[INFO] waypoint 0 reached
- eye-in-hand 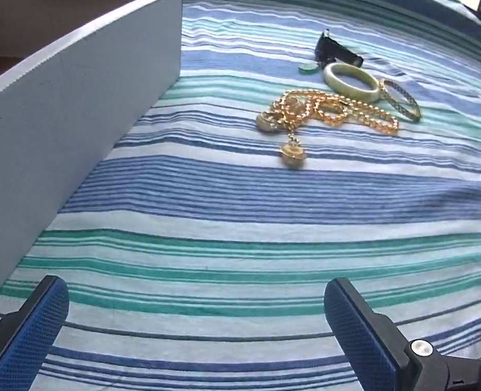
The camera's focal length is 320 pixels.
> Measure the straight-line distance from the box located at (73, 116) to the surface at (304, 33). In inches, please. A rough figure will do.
17 inches
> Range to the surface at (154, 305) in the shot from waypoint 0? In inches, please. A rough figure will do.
6 inches
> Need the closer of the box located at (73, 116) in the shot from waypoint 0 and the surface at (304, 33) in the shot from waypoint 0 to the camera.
the box located at (73, 116) in the shot from waypoint 0
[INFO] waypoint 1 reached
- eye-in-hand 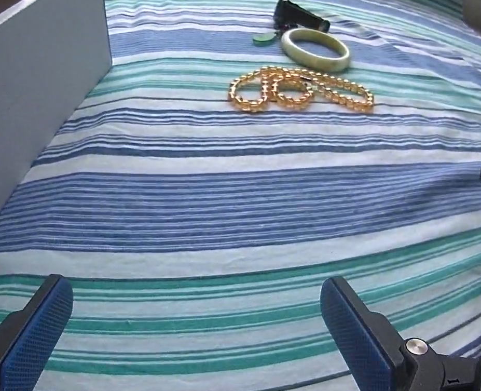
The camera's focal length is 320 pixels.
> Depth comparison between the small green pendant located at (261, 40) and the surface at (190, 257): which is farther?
the small green pendant located at (261, 40)
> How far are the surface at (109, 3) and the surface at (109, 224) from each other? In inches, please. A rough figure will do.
14 inches
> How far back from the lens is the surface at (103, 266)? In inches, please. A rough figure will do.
6 inches
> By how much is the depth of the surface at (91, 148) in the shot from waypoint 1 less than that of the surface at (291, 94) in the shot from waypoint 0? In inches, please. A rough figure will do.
4 inches
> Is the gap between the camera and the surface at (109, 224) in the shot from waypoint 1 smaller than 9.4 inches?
yes
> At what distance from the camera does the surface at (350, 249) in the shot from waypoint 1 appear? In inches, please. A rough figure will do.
7 inches
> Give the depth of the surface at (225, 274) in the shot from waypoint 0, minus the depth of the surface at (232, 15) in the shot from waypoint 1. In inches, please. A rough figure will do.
-7 inches
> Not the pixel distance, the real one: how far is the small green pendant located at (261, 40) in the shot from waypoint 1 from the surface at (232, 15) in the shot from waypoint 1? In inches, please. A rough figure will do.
3 inches
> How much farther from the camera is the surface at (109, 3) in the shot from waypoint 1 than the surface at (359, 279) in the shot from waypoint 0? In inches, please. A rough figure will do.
7 inches
